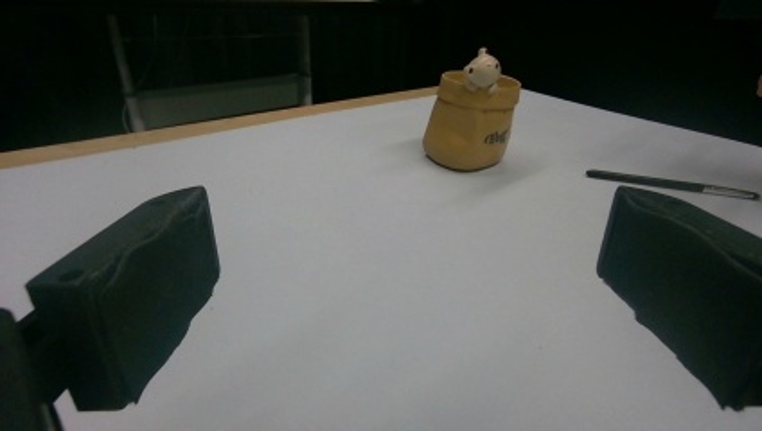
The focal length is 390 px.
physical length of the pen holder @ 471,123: 4.0 in
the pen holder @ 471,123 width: 2.7 in
